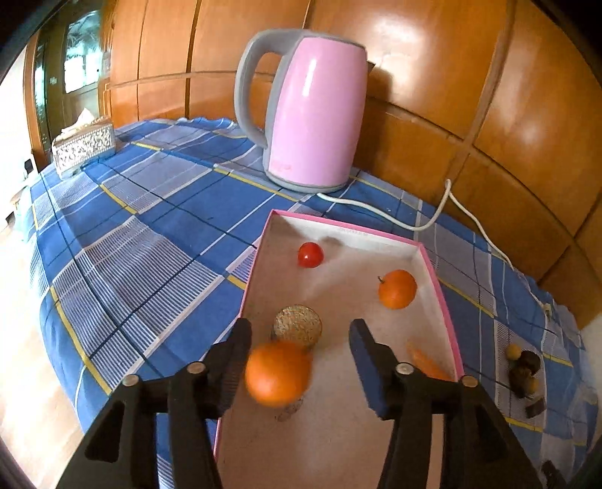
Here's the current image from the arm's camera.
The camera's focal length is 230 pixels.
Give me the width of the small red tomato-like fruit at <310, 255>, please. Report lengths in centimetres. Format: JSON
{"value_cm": 2.5}
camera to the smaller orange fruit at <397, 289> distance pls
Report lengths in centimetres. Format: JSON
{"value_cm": 19.7}
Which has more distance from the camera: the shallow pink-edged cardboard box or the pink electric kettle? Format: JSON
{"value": "pink electric kettle"}
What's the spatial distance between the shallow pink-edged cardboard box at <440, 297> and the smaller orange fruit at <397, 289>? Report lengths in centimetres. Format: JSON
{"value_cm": 5.9}
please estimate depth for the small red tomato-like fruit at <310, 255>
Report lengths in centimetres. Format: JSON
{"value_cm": 22.3}
